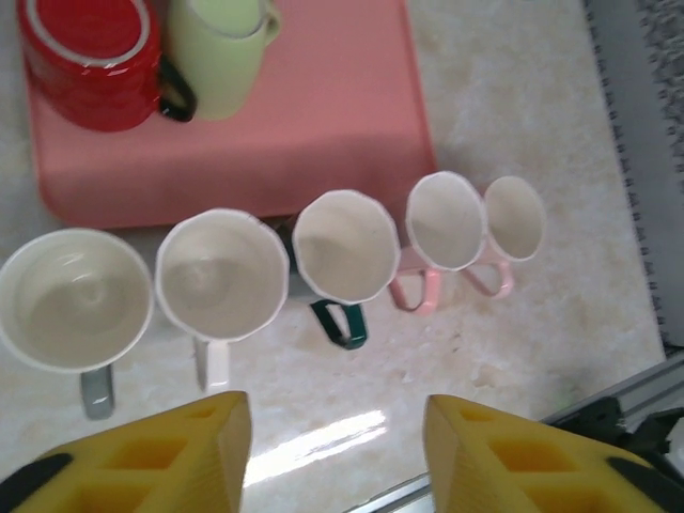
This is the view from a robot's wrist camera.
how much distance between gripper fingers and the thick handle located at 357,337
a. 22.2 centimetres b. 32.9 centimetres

a.

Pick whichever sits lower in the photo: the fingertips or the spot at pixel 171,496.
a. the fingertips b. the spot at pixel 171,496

b.

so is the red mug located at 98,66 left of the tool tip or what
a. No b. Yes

b.

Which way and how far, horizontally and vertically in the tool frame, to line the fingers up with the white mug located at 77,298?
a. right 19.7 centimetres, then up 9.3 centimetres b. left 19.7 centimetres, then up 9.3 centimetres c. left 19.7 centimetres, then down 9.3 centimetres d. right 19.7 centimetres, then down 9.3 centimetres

c.

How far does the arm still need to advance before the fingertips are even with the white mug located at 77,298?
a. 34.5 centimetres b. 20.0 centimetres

b.

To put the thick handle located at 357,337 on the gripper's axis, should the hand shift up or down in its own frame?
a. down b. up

a.

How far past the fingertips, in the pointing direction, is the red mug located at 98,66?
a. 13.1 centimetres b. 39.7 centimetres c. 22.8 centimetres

c.

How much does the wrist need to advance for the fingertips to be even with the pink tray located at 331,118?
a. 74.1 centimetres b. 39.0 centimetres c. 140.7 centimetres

b.

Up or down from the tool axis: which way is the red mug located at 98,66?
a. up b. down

a.

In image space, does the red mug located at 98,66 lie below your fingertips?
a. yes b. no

b.

